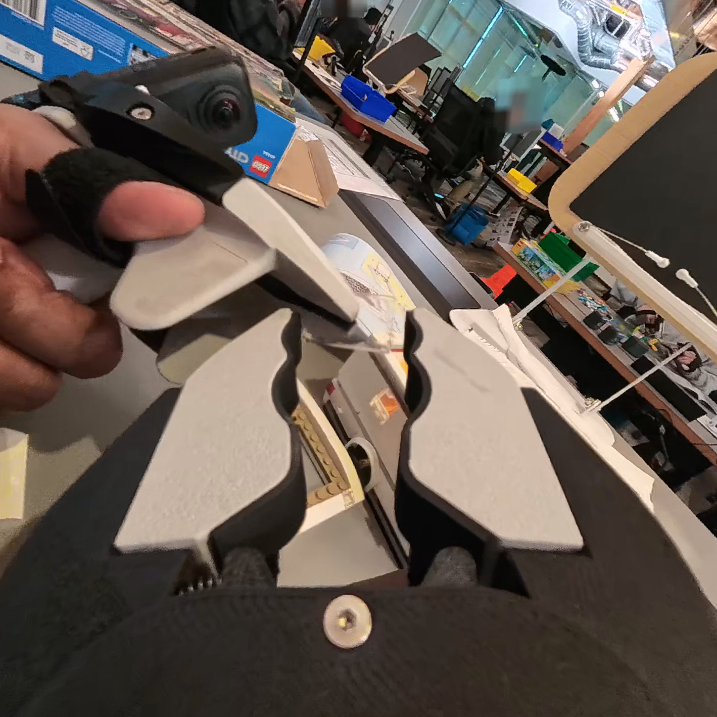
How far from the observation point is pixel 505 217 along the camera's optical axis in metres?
4.187

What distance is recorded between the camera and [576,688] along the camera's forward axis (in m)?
0.046

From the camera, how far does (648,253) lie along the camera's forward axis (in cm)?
44.2

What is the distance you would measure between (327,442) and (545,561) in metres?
0.192

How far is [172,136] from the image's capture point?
12.3cm

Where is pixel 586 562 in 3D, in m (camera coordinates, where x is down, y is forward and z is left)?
(0.030, 0.062, -0.034)

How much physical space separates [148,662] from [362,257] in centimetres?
34.4

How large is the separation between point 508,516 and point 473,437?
1.7 cm

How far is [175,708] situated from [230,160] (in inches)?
5.19

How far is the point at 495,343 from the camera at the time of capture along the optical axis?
1.685 feet

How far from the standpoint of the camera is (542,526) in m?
0.066

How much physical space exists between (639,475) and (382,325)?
35.9cm

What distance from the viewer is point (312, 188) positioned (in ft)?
1.733

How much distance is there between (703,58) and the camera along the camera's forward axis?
43.3cm

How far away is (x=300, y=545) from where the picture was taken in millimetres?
207

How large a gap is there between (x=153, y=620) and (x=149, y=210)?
0.102m

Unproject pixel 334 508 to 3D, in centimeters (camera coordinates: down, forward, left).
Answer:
(8.0, 22.5, 1.3)

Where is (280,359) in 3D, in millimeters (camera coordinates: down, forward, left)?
(0, 103, 20)
